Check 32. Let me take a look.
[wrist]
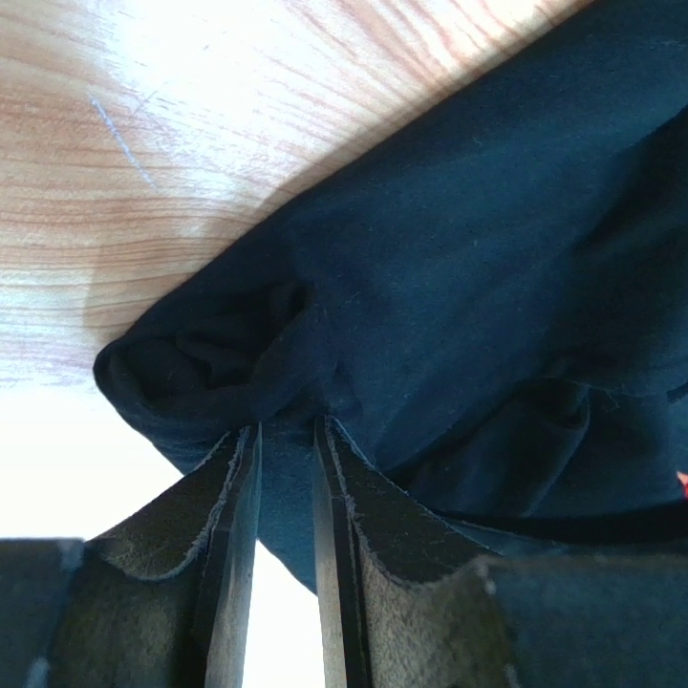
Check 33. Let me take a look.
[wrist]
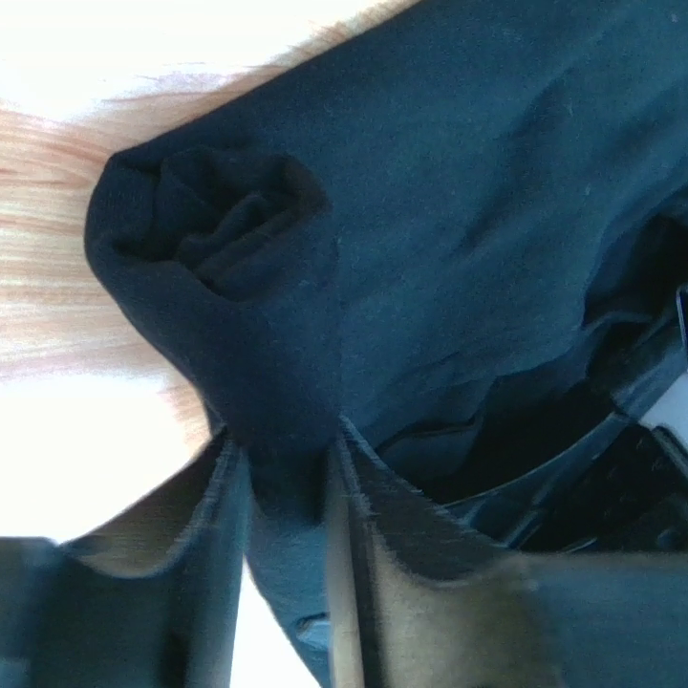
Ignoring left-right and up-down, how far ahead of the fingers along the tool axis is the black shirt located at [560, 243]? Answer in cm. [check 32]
About 5.9 centimetres.

